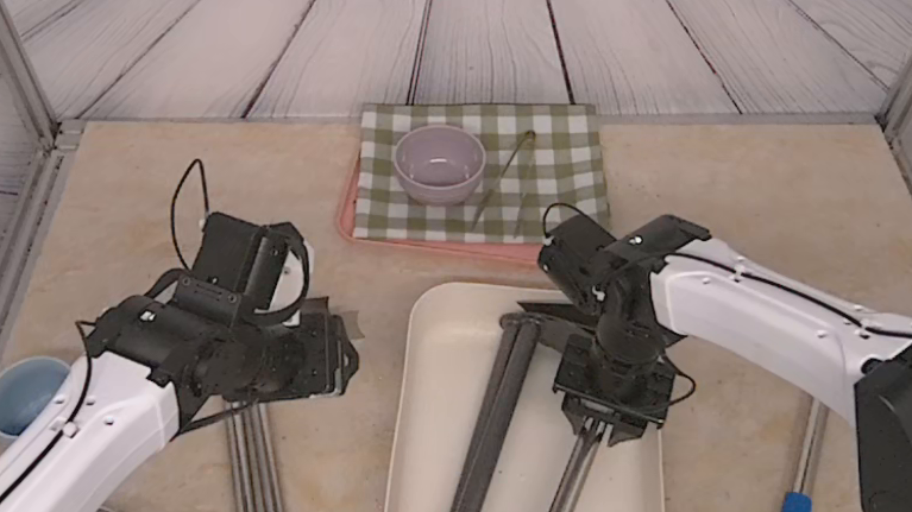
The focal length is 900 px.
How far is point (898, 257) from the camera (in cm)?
109.3
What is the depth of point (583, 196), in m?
1.13
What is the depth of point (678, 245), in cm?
66.8
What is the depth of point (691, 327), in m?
0.64
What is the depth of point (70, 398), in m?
0.52
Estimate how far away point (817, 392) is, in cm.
55.2
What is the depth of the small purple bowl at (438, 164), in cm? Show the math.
Edges: (394, 164), (483, 164)
Real size ≈ 11.1 cm
Size in pixels = 483 − 394 = 89 px
Distance from the camera = focal length × real size ÷ size in pixels = 900 × 11.1 ÷ 89 = 112.2 cm
